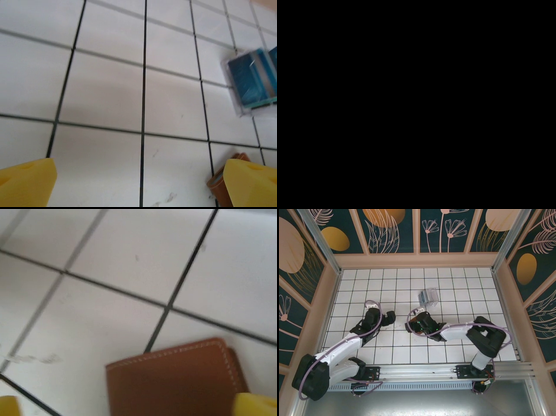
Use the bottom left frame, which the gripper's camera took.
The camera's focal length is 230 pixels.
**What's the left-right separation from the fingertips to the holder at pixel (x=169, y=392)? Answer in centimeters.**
right 2.6 cm

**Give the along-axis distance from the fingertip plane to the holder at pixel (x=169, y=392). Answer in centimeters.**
roughly 3.6 cm

